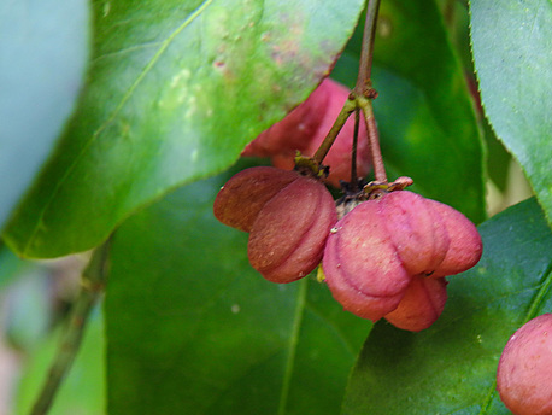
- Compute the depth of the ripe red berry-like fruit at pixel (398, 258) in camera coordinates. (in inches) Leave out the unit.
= 4
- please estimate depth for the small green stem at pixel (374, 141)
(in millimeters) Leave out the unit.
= 108
